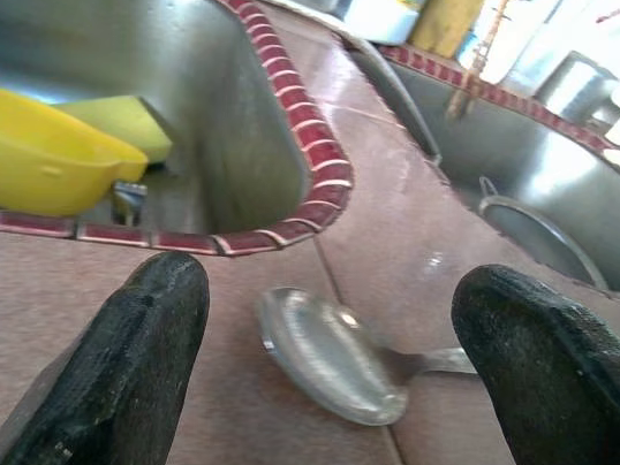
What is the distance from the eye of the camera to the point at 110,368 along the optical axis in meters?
0.061

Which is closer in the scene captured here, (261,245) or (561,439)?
(561,439)

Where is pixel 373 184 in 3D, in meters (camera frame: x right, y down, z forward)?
(0.030, -0.023, 0.219)

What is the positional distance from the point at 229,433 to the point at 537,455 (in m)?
0.059

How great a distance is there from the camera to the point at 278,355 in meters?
0.118

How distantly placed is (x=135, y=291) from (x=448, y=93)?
1.671 feet

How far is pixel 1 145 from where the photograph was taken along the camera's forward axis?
0.807 feet

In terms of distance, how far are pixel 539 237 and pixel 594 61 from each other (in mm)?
233

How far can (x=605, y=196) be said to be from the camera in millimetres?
572

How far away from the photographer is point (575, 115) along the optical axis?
0.605m

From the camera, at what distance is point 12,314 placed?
0.315 ft

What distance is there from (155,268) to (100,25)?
0.365 metres

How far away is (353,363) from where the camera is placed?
0.417ft

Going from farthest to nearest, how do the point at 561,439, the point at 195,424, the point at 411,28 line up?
1. the point at 411,28
2. the point at 195,424
3. the point at 561,439

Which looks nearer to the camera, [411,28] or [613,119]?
[411,28]

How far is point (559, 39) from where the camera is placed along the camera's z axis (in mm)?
546

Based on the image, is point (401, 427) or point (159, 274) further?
point (401, 427)

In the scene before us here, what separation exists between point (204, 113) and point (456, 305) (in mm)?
343

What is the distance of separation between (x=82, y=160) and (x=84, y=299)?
21.8cm

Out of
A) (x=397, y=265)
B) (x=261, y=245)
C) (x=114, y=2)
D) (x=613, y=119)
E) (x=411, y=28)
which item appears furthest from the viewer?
(x=613, y=119)

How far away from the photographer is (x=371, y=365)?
0.424ft

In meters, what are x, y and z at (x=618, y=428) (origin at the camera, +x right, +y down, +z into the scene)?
(0.039, 0.025, 0.059)

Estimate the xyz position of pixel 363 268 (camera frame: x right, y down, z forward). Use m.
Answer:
(0.019, 0.013, 0.164)
